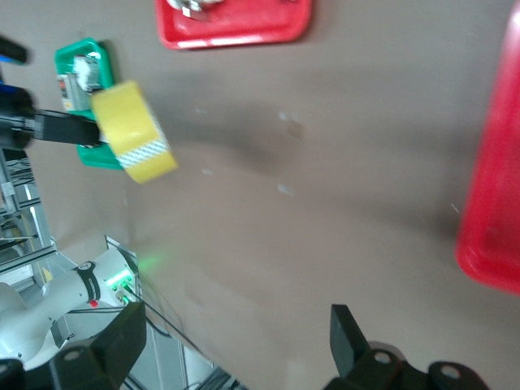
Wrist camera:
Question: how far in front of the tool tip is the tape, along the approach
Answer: Roughly 14.3 cm ahead of the tips.

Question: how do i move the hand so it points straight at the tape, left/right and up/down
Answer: I'd say 11.2 cm left and 11.0 cm up.

